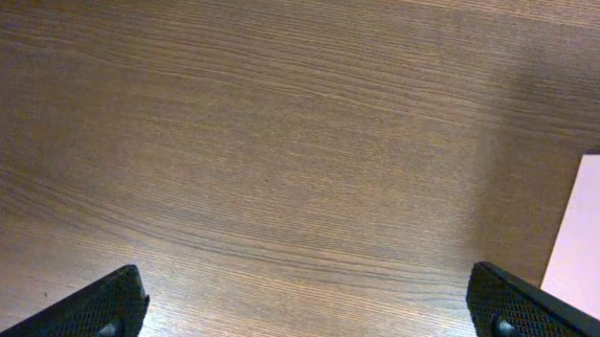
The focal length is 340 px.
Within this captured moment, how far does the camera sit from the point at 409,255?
12.46 inches

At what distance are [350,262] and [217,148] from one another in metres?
0.17

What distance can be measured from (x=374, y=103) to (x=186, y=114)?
18.2 centimetres

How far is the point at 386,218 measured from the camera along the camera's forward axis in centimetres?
31.8

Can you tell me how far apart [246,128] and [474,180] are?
22.0cm

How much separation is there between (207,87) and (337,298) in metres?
0.24

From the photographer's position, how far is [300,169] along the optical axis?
1.069 ft

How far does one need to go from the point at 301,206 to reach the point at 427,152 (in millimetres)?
129

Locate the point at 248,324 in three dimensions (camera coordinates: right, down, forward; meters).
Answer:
(-0.050, 0.153, 0.335)

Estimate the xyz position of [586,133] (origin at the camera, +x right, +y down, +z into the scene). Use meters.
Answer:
(0.261, -0.032, 0.297)

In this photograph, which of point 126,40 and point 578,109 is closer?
point 578,109

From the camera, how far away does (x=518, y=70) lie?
302mm

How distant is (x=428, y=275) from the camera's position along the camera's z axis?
31.5 cm

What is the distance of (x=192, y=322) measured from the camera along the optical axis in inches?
13.42

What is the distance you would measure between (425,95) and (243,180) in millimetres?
190

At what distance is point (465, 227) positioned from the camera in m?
0.31

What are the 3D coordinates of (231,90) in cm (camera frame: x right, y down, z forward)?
(-6.6, -7.6, 33.1)

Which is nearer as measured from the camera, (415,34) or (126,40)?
(415,34)

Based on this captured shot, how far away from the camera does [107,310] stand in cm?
8.0

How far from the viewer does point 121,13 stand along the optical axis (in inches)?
13.44
